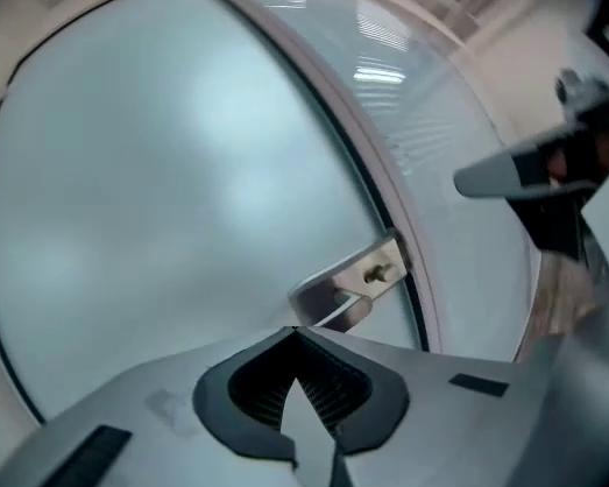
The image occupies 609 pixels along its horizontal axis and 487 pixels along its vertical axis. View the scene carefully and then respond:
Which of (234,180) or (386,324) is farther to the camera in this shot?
(386,324)

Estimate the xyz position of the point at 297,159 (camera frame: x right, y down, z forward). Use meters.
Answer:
(-0.009, -0.126, 0.247)

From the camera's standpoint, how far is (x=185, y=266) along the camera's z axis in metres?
0.193

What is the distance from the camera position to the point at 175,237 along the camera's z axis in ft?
0.623

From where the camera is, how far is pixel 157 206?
18.3 centimetres

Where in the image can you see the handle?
(353, 288)

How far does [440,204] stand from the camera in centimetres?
33.8

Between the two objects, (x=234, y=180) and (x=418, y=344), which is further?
(x=418, y=344)

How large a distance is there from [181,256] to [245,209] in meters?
0.104

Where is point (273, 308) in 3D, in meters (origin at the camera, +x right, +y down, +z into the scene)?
(-0.041, 0.087, 0.225)

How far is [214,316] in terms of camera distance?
0.201 m

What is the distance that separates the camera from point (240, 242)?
217mm

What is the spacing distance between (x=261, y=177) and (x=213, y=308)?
0.611 ft

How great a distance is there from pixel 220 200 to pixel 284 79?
25.7 centimetres

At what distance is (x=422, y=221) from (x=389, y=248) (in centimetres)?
11.5

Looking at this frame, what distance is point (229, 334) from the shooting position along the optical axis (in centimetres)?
20.5

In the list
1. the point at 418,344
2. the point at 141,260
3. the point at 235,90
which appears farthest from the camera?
the point at 418,344

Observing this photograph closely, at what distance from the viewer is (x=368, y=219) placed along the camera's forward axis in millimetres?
278
